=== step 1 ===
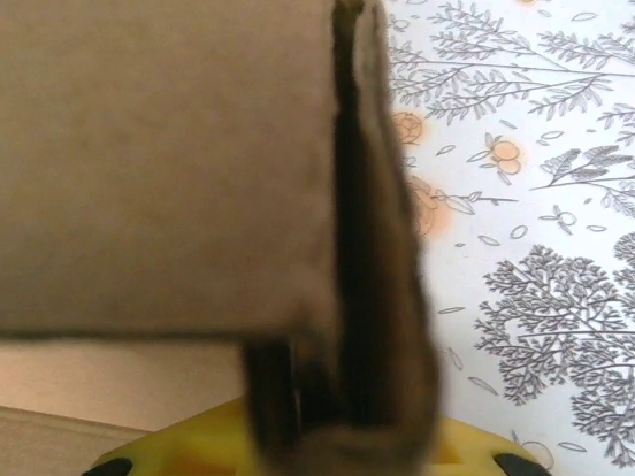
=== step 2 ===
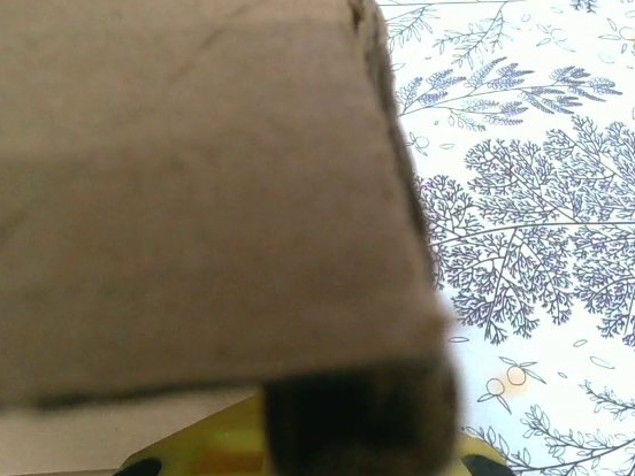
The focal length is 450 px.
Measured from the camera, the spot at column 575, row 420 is 16 centimeters away.
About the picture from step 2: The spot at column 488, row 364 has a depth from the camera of 16 centimeters.
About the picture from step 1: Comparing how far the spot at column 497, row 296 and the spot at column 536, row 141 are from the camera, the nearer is the spot at column 497, row 296.
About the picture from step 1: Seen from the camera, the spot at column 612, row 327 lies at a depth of 16 centimeters.
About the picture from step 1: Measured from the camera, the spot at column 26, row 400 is 15 centimeters away.
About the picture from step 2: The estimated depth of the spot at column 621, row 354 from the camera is 17 centimeters.
